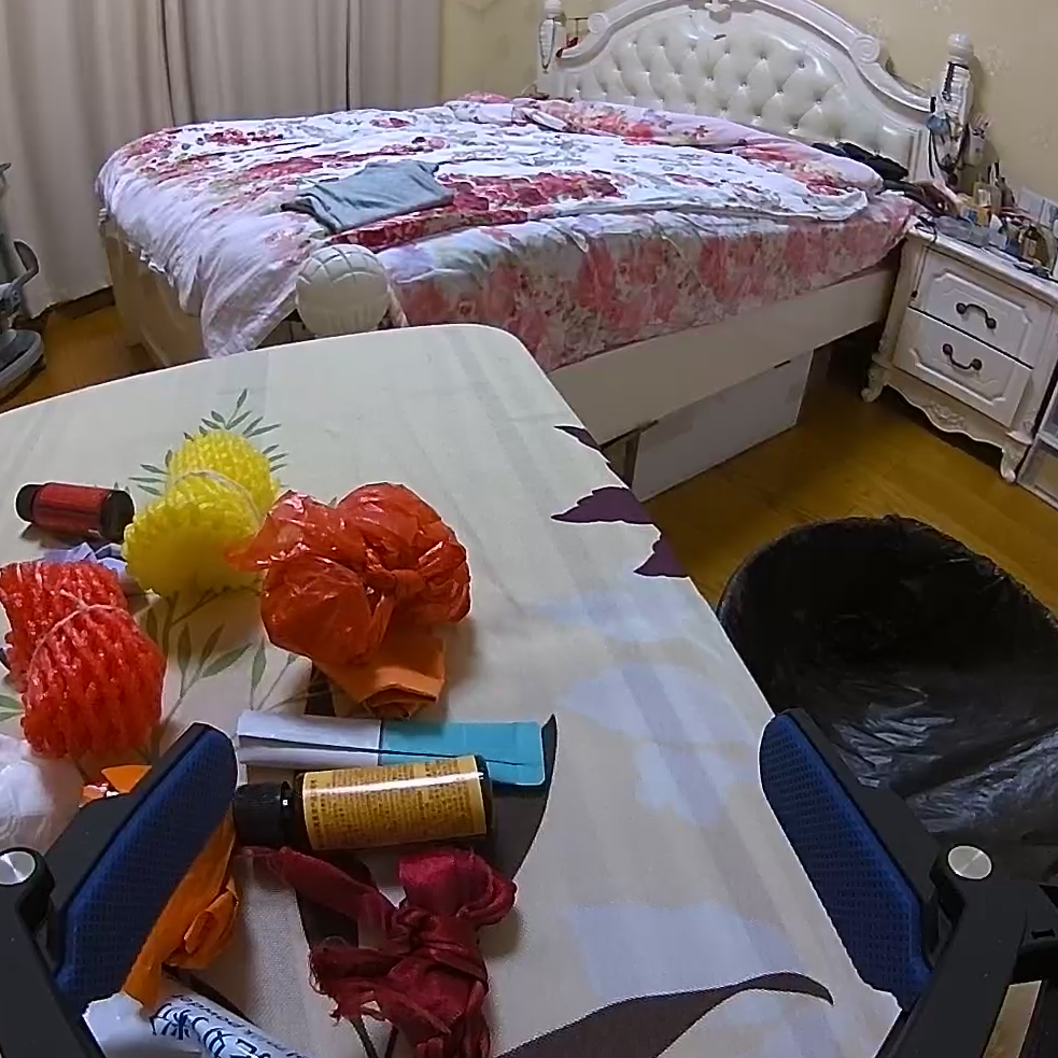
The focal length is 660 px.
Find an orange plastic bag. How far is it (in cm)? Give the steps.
Pixel: (364, 563)
Edges: (261, 603), (447, 526)
Apparent size = sqrt((447 - 261)**2 + (603 - 526)**2) = 201 px
Physical size ~ 6.5 cm
Distance = focal length * physical size / apparent size = 660 * 6.5 / 201 = 21.3 cm
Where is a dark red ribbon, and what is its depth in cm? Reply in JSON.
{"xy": [423, 976], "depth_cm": 12.5}
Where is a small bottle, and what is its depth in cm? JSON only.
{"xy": [423, 802], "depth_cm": 16.2}
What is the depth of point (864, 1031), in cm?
12.6
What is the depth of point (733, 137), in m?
1.471
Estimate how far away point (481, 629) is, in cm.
23.8
